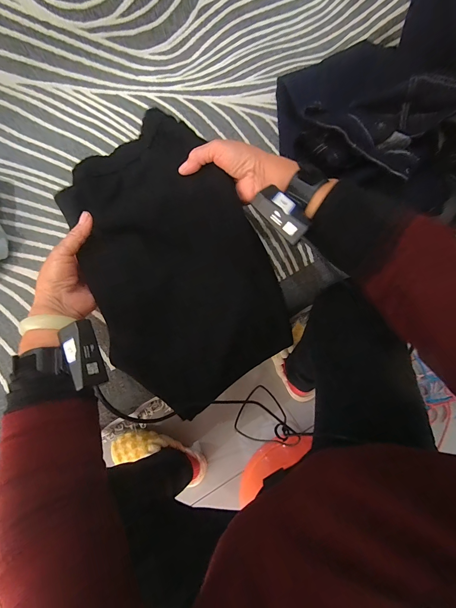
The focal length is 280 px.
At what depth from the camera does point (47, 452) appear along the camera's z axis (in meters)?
0.257

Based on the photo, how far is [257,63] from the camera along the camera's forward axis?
54.5cm

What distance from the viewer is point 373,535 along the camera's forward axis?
0.187m

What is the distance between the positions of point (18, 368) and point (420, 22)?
736 millimetres

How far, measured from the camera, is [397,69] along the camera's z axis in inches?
18.56

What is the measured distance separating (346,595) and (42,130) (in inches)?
28.30

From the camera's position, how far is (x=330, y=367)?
464 mm

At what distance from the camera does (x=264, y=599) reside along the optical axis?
0.189 m

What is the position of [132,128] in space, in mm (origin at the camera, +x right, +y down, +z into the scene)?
(-172, -316, 508)

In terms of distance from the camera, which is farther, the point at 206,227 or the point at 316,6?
the point at 316,6

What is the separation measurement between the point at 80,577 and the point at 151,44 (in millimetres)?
753

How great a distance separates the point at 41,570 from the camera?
0.674 ft

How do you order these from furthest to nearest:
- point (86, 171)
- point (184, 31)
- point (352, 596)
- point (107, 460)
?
point (107, 460) > point (184, 31) > point (86, 171) > point (352, 596)

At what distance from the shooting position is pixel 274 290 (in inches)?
17.17

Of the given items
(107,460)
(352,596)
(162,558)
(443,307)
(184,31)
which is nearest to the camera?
(352,596)

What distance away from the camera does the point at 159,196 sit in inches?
15.21

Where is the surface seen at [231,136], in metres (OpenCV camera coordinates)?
(0.006, -0.301, 0.507)

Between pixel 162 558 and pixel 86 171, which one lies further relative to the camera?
pixel 86 171

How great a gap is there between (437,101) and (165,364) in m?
0.556

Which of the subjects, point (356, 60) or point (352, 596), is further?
point (356, 60)

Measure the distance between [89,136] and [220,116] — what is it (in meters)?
0.239

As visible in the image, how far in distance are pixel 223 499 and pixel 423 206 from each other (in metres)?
0.813

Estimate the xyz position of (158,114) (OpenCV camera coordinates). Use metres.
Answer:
(-0.099, -0.272, 0.405)
